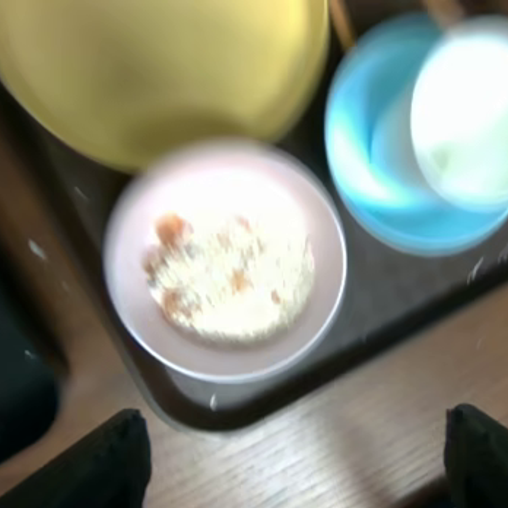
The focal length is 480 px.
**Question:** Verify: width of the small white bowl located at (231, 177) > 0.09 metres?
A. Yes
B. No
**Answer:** A.

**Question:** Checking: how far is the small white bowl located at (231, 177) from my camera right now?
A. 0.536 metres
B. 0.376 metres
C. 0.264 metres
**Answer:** C.

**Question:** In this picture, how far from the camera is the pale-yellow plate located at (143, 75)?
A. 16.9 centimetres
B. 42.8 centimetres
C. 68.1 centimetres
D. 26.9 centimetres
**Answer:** D.

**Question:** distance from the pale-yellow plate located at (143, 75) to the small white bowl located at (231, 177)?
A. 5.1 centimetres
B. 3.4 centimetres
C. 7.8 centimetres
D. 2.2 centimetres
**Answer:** C.

